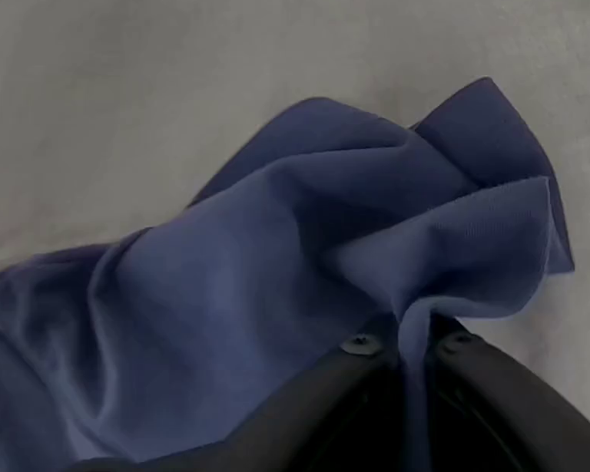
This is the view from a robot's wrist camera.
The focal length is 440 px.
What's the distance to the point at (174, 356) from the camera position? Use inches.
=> about 5.9 in
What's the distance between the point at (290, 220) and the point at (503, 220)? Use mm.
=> about 64 mm
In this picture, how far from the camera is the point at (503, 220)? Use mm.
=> about 111 mm
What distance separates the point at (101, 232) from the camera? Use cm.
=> about 16.7 cm
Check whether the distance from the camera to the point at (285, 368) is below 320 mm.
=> yes
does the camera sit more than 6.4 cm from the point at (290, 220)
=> yes
